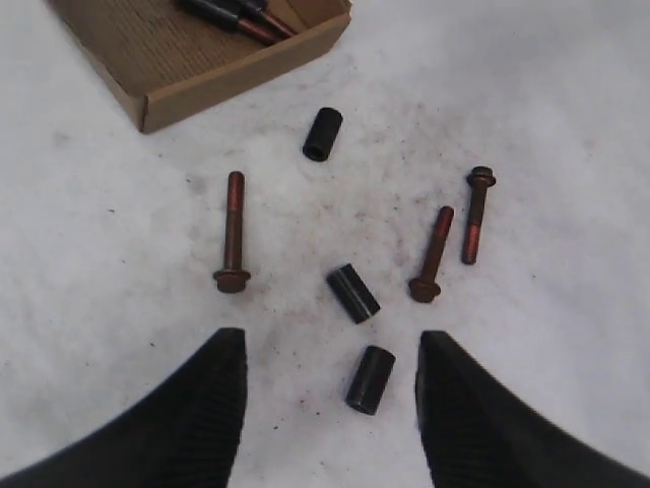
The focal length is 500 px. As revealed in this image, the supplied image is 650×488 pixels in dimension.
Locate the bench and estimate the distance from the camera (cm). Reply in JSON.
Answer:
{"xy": [570, 122], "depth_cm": 42.8}

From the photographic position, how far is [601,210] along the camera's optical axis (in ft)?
1.32

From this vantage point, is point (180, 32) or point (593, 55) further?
point (593, 55)

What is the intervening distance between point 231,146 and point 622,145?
0.34 meters

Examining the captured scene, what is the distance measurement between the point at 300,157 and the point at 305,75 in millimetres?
66

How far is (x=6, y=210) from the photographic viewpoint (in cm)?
25.8

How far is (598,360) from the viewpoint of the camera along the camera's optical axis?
13.81 inches

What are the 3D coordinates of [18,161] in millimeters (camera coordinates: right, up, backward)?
(-163, 32, -268)

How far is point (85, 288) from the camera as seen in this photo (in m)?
0.26

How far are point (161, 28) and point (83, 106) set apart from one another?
2.97 inches

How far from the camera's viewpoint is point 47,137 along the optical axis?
0.911 ft

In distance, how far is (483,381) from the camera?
0.302ft

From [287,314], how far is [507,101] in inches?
10.22

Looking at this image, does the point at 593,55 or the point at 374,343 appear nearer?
the point at 374,343

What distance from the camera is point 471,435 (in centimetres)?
8.4

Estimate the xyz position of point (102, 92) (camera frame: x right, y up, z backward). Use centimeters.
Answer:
(-13.2, 7.7, -29.8)

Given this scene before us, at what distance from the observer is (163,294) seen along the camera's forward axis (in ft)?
0.88
